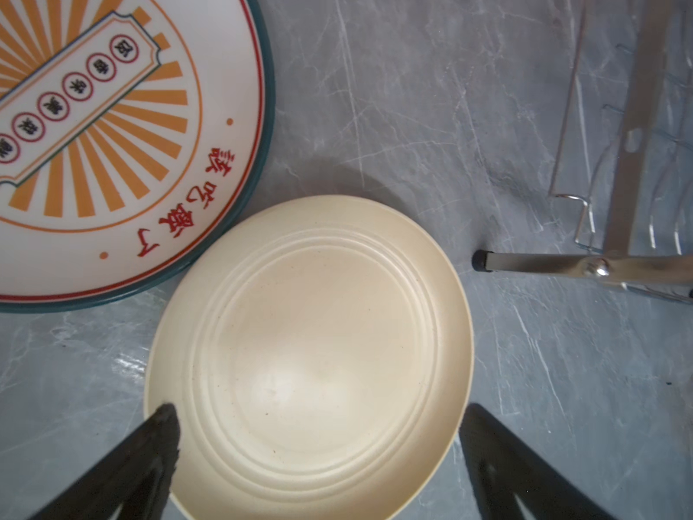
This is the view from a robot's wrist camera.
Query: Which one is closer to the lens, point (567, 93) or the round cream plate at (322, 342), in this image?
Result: the round cream plate at (322, 342)
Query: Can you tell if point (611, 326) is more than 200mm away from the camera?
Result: yep
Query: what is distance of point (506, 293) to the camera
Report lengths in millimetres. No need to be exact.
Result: about 255mm
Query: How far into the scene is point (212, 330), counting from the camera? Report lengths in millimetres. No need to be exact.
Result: about 167mm
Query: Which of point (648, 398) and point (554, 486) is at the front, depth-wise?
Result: point (554, 486)
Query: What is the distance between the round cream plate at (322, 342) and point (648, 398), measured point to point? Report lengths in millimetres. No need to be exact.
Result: about 379mm
